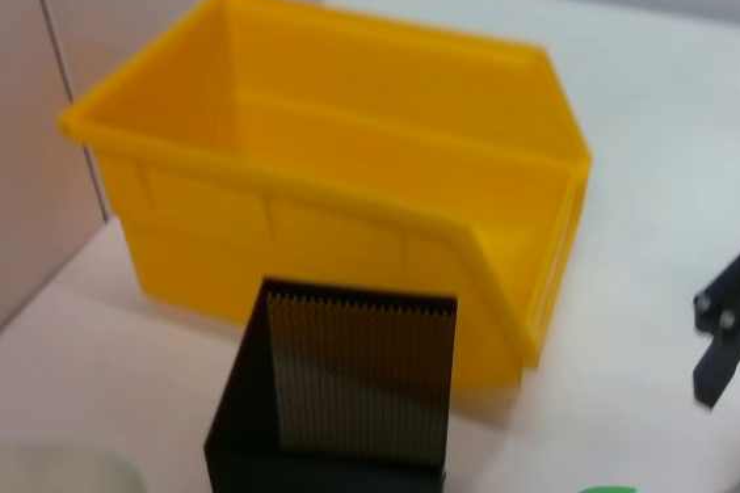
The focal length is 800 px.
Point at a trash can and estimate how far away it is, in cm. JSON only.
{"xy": [328, 164], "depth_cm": 48.8}
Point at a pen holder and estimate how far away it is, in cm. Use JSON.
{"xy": [343, 390], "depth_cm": 32.4}
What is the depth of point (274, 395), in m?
0.33
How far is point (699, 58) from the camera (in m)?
0.65
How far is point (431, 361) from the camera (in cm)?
30.8
